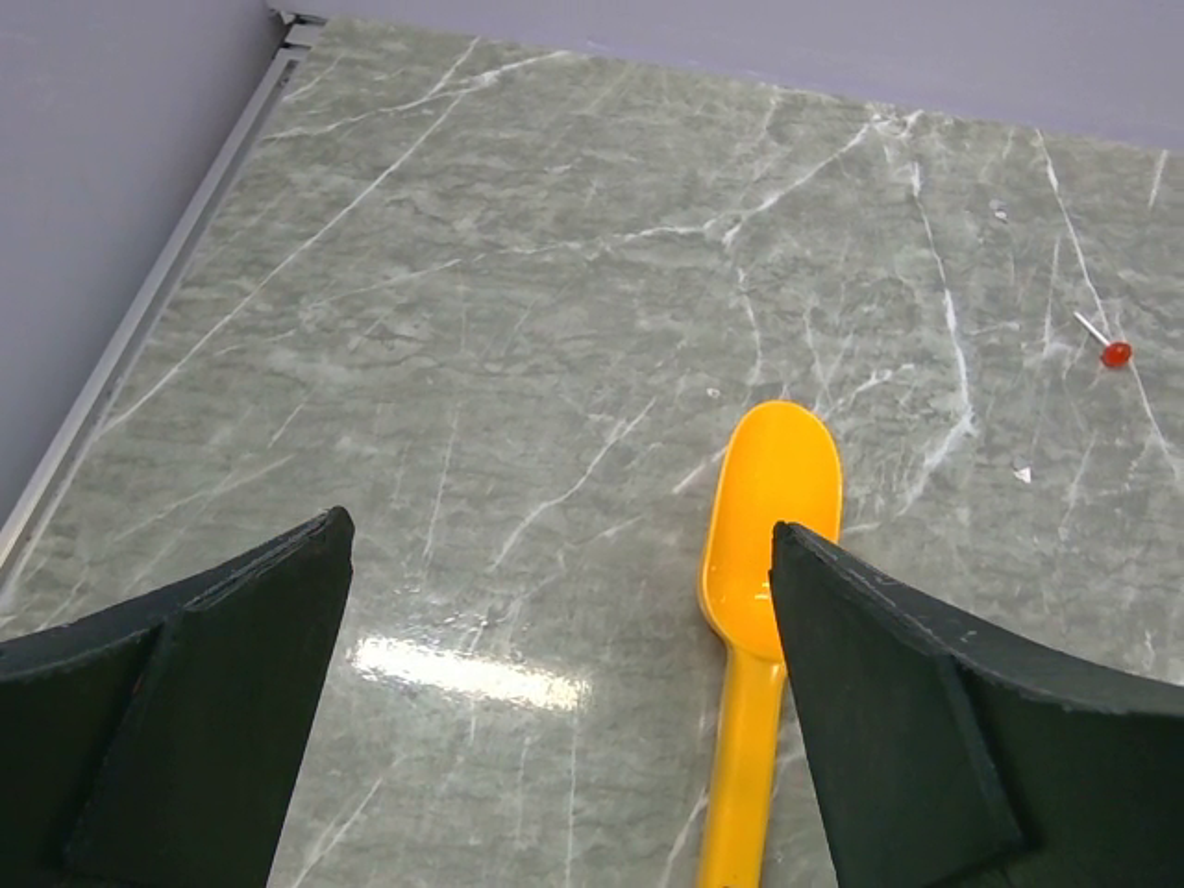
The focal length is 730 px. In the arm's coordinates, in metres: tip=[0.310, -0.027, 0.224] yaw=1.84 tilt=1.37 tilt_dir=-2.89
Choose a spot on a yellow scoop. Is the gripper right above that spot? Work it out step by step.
Yellow scoop: pixel (779, 476)
Going straight down, the gripper lands at: (546, 702)
Offset right in the picture ≈ 0.104 m
Offset up in the picture ≈ 0.094 m
Picture right, in the arm's axes = (cos(yaw), sin(yaw)) = (cos(1.84), sin(1.84)) = (-0.266, 0.964)
Picture up, in the arm's axes = (-sin(yaw), cos(yaw)) = (-0.964, -0.266)
Move = offset right × picture right + offset up × picture up = 0.104 × (-0.266, 0.964) + 0.094 × (-0.964, -0.266) = (-0.118, 0.075) m
New position = tip + move = (0.310, -0.027) + (-0.118, 0.075) = (0.192, 0.048) m
Length of the move = √((-0.118)² + 0.075²) = 0.140 m
Lined up (within 0.02 m)? 0.140 ≥ 0.02, so no
